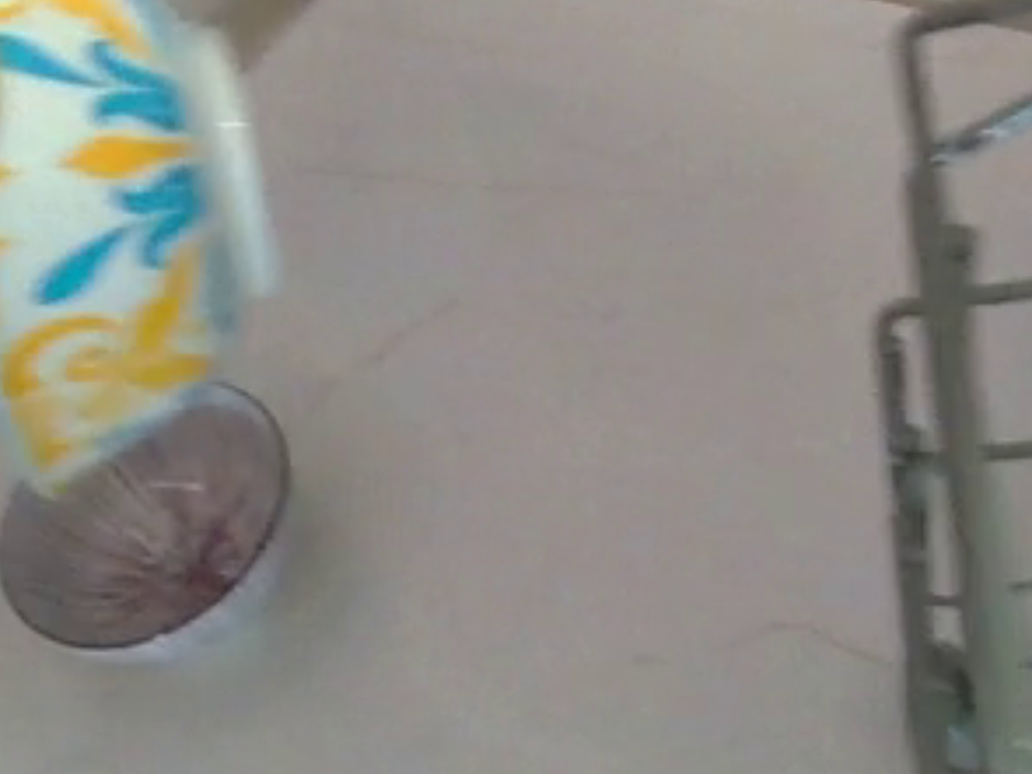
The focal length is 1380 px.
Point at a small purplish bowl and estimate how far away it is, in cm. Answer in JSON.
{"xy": [134, 565], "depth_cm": 52.9}
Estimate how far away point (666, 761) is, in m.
0.45
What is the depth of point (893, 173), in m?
0.56
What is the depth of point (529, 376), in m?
0.55
